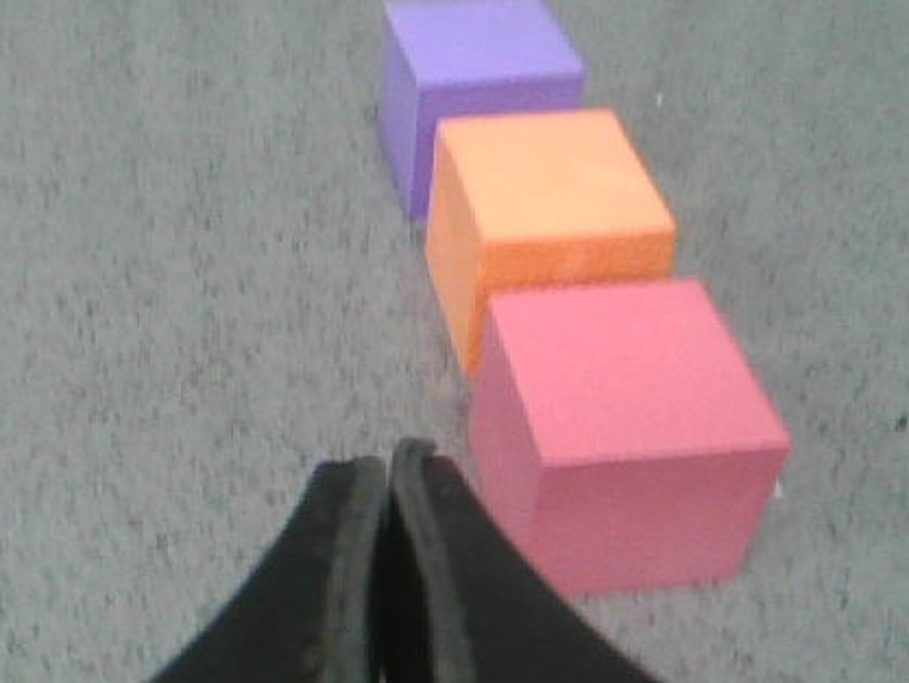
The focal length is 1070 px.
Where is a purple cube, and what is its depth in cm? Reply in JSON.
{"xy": [471, 55], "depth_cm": 37.8}
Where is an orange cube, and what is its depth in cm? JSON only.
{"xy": [543, 199], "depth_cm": 31.6}
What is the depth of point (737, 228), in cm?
40.2
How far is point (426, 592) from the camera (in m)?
0.088
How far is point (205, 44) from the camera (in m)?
0.492
